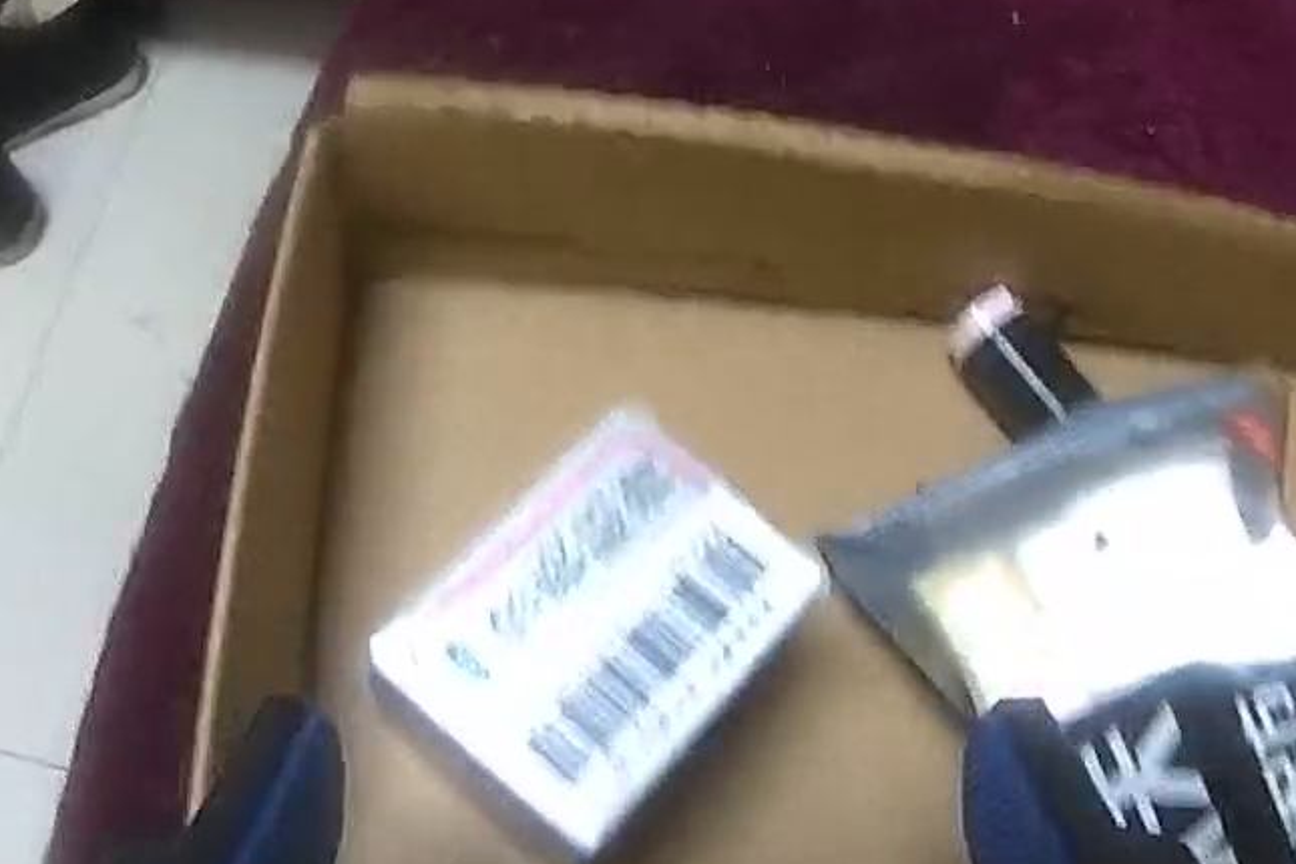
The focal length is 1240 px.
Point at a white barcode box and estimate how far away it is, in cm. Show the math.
Location: (601, 631)
Opposite edges: (498, 521), (709, 724)
Span in the image = √((709 − 498)² + (724 − 521)²) = 293 px
Real span ≈ 3.4 cm
Depth = focal length × real span / span in the image = 1240 × 3.4 / 293 = 14.4 cm
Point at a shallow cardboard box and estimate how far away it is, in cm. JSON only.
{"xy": [662, 230], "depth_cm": 19.5}
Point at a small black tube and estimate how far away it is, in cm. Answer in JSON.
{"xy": [1013, 360], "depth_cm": 20.1}
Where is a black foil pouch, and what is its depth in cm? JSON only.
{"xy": [1144, 591], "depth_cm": 14.9}
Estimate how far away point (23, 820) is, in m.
0.85
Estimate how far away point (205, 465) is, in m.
0.19
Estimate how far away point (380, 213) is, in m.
0.19
